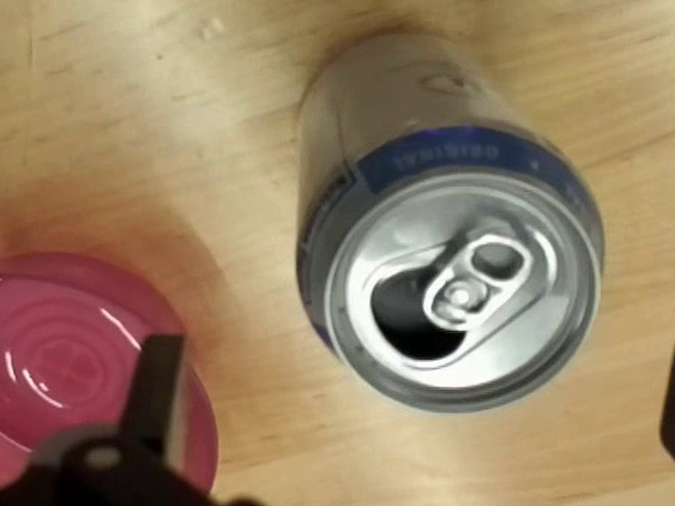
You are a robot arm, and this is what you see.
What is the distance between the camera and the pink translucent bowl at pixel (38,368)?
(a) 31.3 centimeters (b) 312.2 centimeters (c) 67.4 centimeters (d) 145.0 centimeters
a
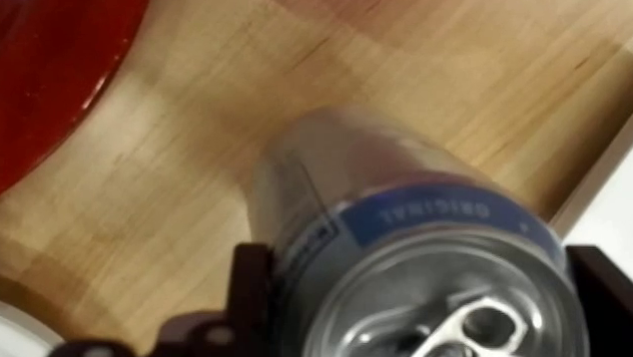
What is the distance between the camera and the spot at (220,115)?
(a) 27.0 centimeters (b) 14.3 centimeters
a
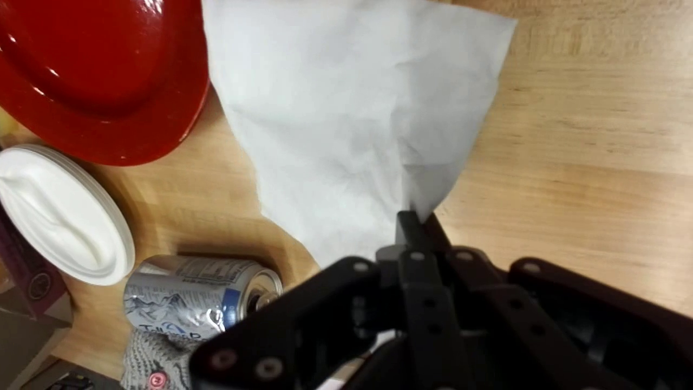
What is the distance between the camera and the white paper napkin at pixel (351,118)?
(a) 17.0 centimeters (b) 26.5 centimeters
a
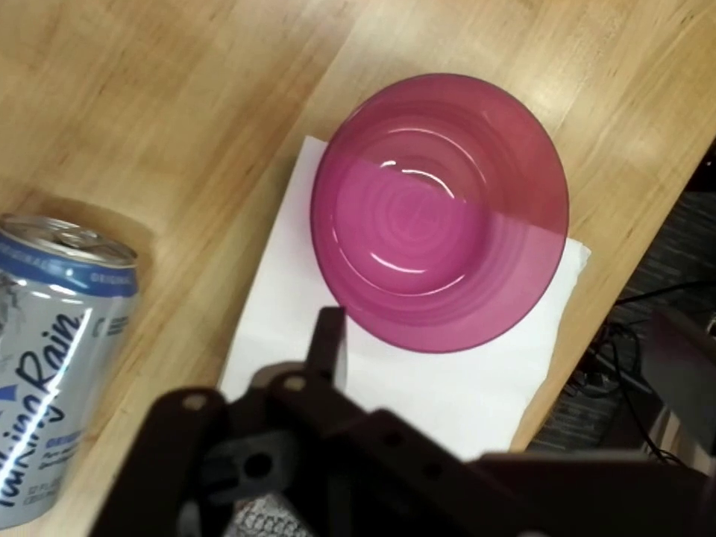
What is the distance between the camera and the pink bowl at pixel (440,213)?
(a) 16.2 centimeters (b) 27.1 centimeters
b
